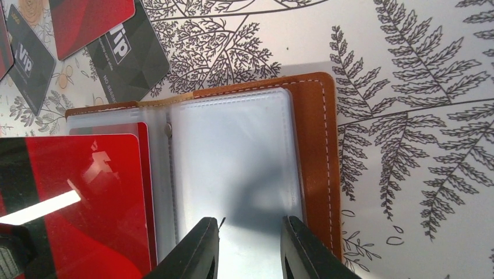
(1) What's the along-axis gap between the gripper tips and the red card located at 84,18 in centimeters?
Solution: 10.3
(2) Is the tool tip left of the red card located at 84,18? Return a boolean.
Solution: False
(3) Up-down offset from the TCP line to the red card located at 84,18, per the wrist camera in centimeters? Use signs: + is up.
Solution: +7.5
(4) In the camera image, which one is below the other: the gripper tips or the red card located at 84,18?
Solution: The gripper tips
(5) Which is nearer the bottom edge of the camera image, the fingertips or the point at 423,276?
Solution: The point at 423,276
